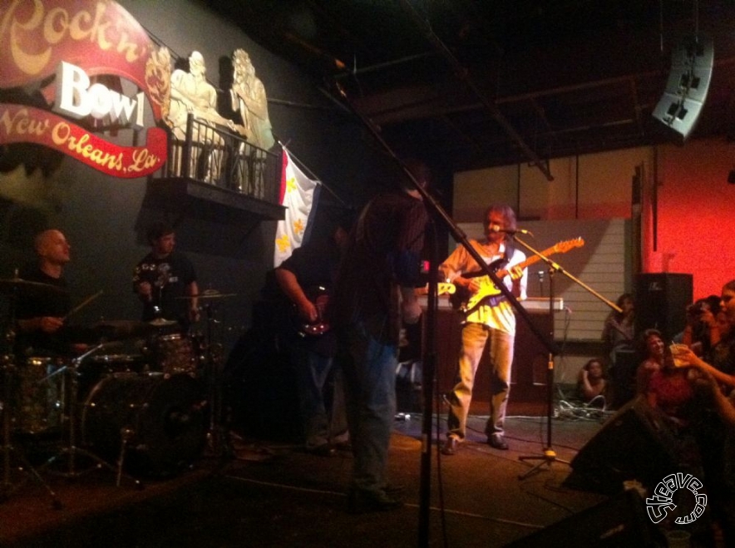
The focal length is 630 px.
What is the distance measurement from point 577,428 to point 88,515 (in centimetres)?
465

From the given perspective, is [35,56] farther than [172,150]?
No

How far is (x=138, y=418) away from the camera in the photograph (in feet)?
12.1

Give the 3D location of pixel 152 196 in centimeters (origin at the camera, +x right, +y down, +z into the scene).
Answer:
(-184, -66, 536)

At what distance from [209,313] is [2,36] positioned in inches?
87.2

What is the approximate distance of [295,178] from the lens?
7215 millimetres

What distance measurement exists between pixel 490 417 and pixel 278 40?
4.70 m

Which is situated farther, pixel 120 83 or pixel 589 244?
pixel 589 244

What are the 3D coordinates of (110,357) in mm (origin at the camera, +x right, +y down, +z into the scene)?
(-1617, 529, 3957)

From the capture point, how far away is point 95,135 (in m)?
4.71

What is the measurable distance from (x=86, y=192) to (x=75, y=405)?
1851 millimetres

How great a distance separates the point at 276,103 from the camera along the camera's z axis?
23.6 feet

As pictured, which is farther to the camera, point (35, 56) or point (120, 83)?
point (120, 83)

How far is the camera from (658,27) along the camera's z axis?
602cm

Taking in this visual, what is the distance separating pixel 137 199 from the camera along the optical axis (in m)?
5.27

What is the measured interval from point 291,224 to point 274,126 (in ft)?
3.67

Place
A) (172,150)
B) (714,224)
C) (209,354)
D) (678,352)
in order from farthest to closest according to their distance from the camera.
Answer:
1. (714,224)
2. (172,150)
3. (209,354)
4. (678,352)

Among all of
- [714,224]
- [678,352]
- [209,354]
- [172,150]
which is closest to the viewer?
[678,352]

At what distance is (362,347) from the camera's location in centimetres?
320

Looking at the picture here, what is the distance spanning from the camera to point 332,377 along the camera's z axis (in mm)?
5223

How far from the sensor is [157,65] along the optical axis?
523 centimetres

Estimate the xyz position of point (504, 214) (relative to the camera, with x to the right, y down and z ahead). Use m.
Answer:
(1.06, -0.46, 4.85)

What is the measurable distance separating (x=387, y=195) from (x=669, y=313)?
558 cm
